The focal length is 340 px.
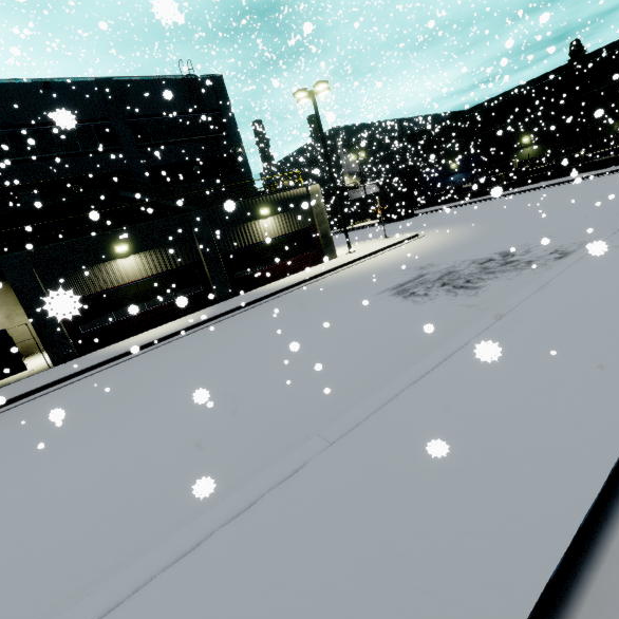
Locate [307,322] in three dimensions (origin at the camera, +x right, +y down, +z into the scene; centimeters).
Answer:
(-6, 45, 1114)

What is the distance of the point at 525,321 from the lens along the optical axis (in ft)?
20.8

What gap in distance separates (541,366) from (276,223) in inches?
703

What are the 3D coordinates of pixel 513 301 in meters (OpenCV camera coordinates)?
(4.37, -0.16, 7.33)

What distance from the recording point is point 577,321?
582cm

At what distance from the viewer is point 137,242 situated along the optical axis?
54.1ft

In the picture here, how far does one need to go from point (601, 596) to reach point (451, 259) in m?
12.9

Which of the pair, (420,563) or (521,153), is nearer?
(420,563)

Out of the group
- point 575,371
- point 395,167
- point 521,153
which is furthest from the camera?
point 395,167

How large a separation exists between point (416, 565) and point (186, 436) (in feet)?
15.5

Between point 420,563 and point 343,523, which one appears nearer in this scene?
point 420,563

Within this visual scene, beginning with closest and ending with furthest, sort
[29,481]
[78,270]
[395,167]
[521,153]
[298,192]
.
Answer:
[29,481] < [78,270] < [298,192] < [521,153] < [395,167]

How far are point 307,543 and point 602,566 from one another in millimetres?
2461

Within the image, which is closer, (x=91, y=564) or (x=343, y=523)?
(x=343, y=523)

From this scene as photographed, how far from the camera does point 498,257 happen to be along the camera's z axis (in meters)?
12.4

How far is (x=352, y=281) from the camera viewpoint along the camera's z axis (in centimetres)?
1546

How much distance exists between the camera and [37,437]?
8108mm

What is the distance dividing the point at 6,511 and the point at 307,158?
6187 centimetres

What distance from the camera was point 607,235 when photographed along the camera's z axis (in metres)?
10.2

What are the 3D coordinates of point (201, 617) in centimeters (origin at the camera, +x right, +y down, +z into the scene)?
(-91, 259, 274)

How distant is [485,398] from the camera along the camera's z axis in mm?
4517

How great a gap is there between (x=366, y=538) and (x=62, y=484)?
5.67 meters

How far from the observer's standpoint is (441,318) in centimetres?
834
